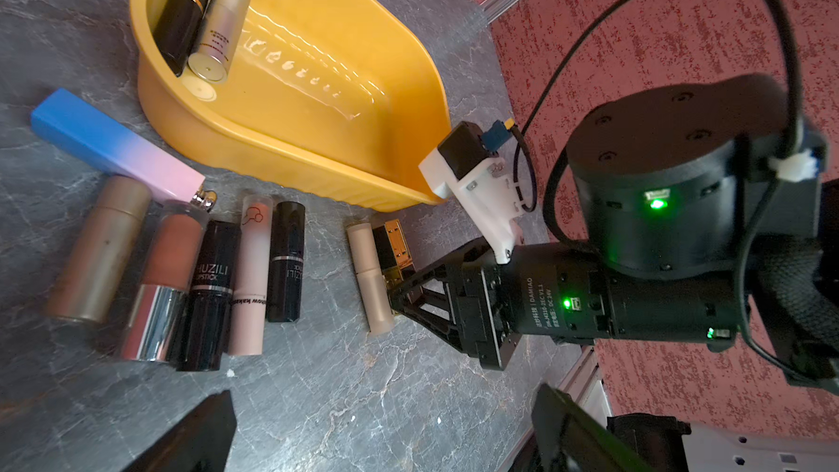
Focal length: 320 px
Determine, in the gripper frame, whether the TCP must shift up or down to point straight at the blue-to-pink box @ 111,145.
Up.
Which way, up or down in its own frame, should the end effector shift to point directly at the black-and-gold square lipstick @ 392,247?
Down.
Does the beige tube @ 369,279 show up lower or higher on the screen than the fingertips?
Higher.
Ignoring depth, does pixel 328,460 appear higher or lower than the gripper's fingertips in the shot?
Lower.
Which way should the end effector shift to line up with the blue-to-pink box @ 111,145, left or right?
Left.
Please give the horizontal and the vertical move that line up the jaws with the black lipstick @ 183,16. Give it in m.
Left: 0.124m / up: 0.109m.
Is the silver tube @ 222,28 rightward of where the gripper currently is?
Nope.
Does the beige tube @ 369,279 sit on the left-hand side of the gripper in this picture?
Yep.
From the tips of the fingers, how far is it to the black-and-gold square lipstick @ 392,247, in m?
0.181m.
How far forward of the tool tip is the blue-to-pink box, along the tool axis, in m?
0.093m.
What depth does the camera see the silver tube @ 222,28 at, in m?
0.207m.
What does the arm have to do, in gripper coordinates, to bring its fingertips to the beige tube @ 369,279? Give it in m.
Left: 0.012m / down: 0.064m / forward: 0.150m.
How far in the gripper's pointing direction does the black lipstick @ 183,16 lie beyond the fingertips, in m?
0.168m.
